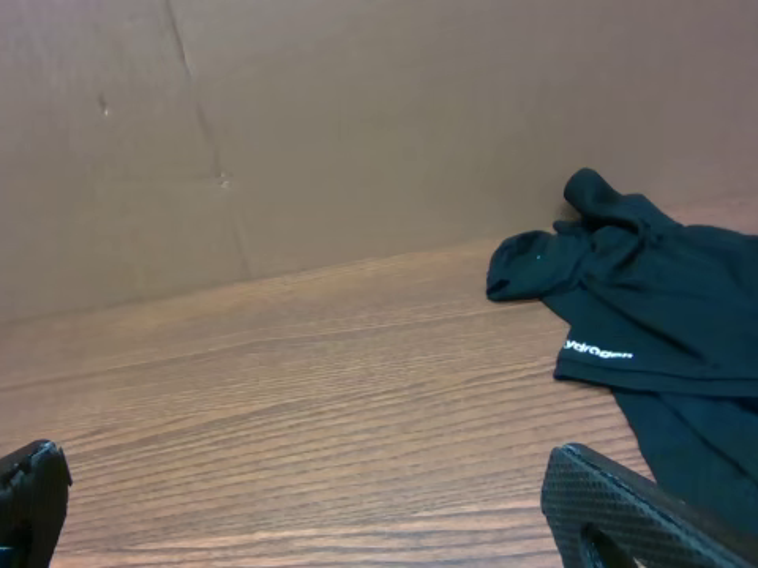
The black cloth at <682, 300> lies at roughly 379 millimetres from the camera.
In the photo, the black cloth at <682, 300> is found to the right of the gripper.
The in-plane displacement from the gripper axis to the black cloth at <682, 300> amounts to 281 millimetres to the right and 99 millimetres down.
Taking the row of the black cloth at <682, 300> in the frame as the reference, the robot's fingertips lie below it.
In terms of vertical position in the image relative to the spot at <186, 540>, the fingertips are further up.
